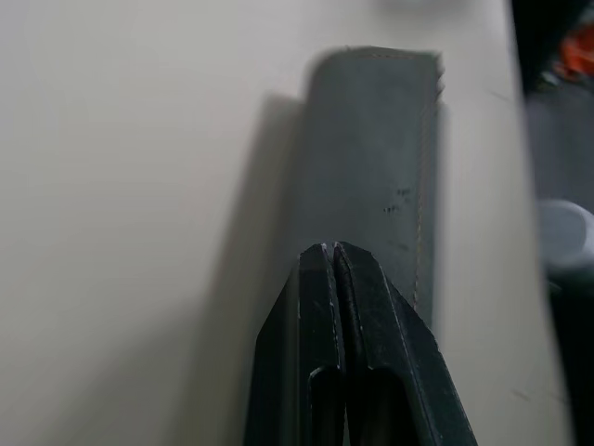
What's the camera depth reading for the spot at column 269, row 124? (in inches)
about 6.5 inches

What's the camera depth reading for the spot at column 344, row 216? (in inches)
about 4.4 inches

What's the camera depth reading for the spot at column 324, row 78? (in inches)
about 5.3 inches

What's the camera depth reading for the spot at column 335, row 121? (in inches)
about 5.0 inches

